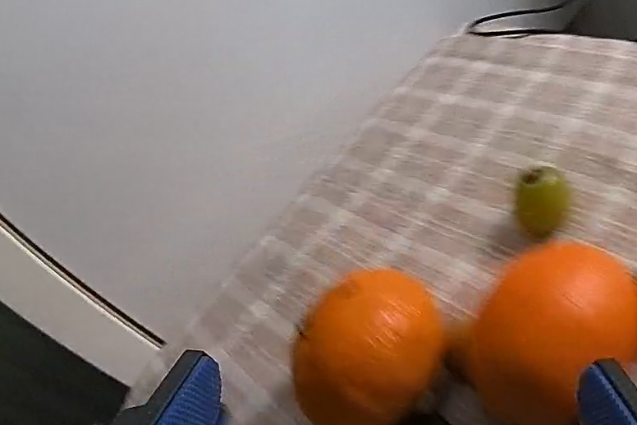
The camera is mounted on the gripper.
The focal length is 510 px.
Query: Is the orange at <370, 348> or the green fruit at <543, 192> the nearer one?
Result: the orange
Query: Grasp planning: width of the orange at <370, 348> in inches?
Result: 3.1 in
